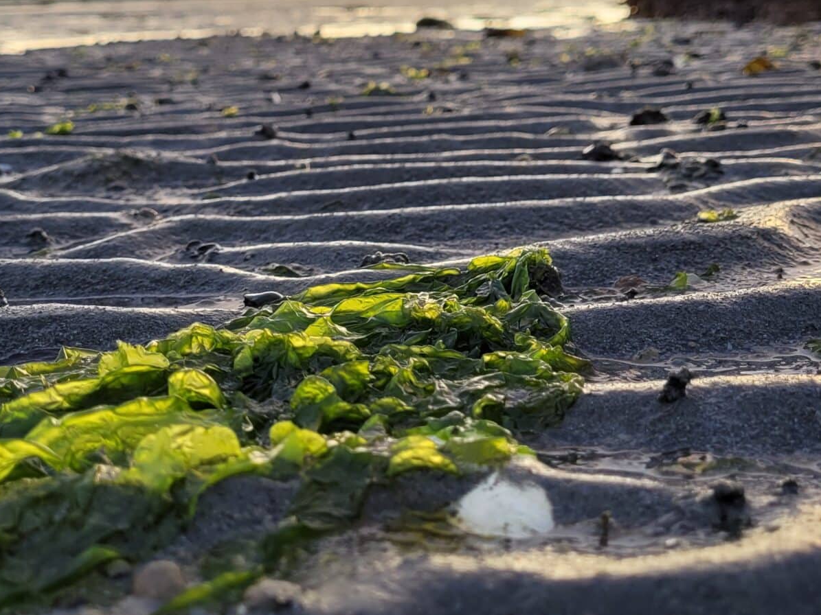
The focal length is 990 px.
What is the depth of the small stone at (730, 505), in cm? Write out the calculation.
Opposite edges: (730, 481), (730, 535)
Physical size ~ 2.1 cm
Size in pixels = 535 - 481 = 54 px
Distance from the camera = focal length * physical size / size in pixels = 990 * 2.1 / 54 = 38.5 cm
